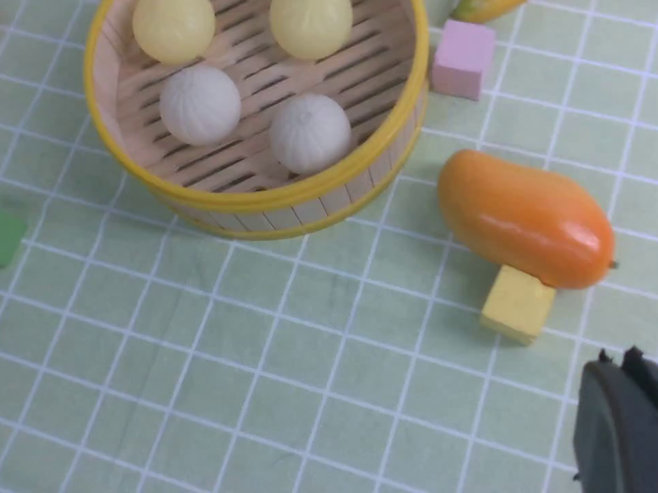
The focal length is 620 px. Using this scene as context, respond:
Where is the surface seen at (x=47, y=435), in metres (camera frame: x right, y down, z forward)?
(-0.185, 0.125, 0.424)

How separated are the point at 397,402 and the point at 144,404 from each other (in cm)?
16.6

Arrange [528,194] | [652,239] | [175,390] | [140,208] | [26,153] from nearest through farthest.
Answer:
1. [528,194]
2. [652,239]
3. [175,390]
4. [140,208]
5. [26,153]

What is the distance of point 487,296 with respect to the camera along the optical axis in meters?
0.40

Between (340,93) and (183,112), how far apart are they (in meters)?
0.11

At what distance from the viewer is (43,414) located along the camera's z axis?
42.9 cm

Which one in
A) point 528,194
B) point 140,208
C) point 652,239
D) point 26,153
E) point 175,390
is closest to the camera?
point 528,194

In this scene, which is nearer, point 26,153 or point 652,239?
point 652,239

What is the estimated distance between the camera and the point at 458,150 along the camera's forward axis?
1.405 feet

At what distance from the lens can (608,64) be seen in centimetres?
42.5

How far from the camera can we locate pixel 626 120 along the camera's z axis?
41.2 centimetres

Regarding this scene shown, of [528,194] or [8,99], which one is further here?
[8,99]

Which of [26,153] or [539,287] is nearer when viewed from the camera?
[539,287]

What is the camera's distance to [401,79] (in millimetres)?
423

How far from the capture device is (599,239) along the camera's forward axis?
34.4cm

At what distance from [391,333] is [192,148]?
18.5 cm

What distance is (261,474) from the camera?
391 mm

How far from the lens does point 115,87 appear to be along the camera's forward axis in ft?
1.49

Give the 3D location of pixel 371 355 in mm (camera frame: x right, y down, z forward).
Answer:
(27, 71, 399)

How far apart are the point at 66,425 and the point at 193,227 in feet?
0.51

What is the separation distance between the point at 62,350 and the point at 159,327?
0.07 metres

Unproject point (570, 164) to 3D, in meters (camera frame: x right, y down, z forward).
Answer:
(0.163, -0.055, 0.411)

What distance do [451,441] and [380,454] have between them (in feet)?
0.15
